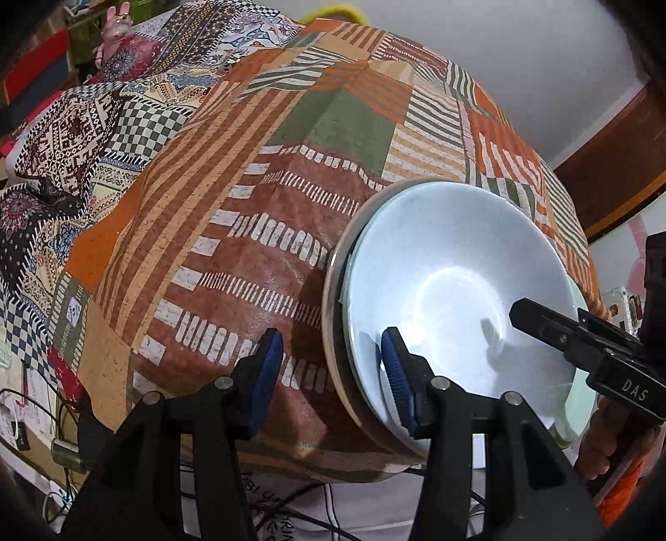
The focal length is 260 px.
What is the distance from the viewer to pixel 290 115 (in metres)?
0.203

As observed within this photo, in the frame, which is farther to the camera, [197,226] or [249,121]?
[249,121]

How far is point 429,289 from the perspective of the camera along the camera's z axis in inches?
5.58

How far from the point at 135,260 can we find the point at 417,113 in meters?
0.320

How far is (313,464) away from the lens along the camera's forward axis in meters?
0.103

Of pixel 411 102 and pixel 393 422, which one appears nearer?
pixel 393 422

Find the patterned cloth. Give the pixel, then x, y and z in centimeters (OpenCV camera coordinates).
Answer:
[258,233], at (-4.2, -2.0, 13.8)

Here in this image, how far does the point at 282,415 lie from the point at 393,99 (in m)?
0.320

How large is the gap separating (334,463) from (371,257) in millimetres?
106

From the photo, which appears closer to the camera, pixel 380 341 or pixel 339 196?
pixel 380 341

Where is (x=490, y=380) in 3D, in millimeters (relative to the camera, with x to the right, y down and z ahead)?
(97, 69, 124)

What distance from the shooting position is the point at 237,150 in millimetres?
190

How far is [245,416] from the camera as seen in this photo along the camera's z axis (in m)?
0.063

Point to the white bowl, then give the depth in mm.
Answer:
(437,291), 142 mm

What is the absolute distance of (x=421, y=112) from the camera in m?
0.261

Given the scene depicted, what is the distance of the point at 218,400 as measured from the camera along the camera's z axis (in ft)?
0.210

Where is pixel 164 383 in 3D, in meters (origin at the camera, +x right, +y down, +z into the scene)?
(-0.091, 0.062, 0.104)

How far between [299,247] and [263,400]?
87 mm

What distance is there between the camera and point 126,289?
0.419 ft
